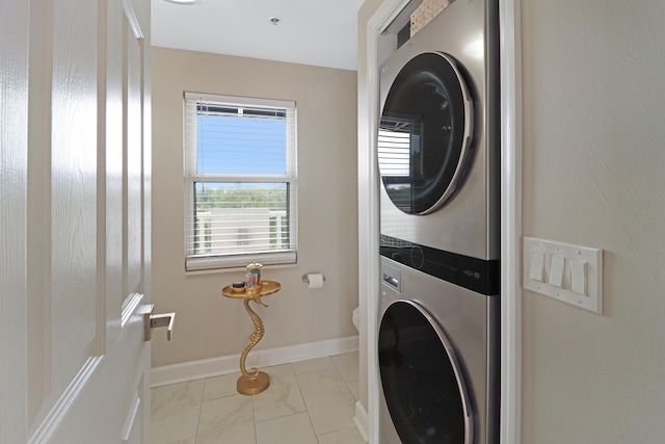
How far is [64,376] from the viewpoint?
401 millimetres

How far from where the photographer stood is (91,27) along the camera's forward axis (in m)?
0.49

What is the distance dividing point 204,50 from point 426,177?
2.07m

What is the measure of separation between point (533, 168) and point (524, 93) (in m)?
0.19

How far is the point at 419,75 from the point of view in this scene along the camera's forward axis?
1062mm

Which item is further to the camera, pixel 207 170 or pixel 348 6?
pixel 207 170

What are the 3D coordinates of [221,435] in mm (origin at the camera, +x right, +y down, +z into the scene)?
(-628, 1209, 1690)

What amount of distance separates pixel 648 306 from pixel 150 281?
1.23 metres

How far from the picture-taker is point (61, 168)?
1.30 ft

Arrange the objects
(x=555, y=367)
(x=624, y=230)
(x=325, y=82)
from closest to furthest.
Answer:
(x=624, y=230) → (x=555, y=367) → (x=325, y=82)

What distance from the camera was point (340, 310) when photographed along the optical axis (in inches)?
104

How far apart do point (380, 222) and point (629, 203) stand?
3.04 ft

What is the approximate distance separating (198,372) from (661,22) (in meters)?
2.78

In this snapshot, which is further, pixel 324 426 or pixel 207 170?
pixel 207 170

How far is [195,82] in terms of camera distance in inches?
87.7

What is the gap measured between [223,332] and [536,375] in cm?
215

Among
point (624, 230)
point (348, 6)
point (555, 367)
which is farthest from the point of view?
point (348, 6)

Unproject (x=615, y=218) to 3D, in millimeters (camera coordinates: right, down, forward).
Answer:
(545, -6, 573)

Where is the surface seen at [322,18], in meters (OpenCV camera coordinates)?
(-0.06, -1.25, 1.83)

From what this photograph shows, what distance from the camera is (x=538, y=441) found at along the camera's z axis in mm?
719

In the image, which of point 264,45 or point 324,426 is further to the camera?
point 264,45

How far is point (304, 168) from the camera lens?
8.20 feet

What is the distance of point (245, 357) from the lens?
85.2 inches
